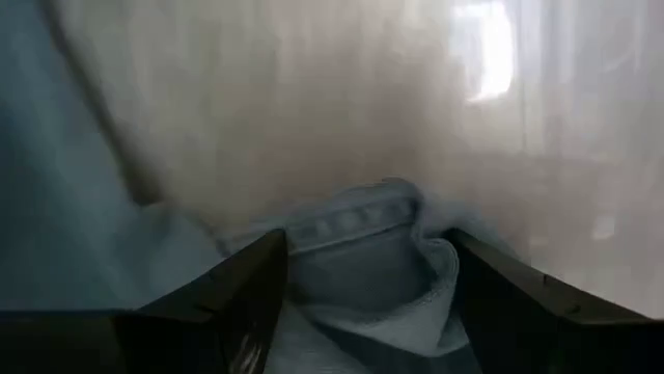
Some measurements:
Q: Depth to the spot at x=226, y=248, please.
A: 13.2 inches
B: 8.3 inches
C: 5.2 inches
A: C
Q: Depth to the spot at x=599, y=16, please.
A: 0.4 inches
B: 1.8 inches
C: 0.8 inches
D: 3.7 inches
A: D
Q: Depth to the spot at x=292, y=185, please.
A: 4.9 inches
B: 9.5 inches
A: A
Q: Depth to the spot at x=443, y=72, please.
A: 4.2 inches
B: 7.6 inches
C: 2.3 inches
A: A
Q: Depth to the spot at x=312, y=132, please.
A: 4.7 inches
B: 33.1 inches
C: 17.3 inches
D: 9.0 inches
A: A
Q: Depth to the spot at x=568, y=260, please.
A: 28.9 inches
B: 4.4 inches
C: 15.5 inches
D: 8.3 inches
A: B
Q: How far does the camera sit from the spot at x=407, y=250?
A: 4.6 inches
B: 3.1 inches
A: A
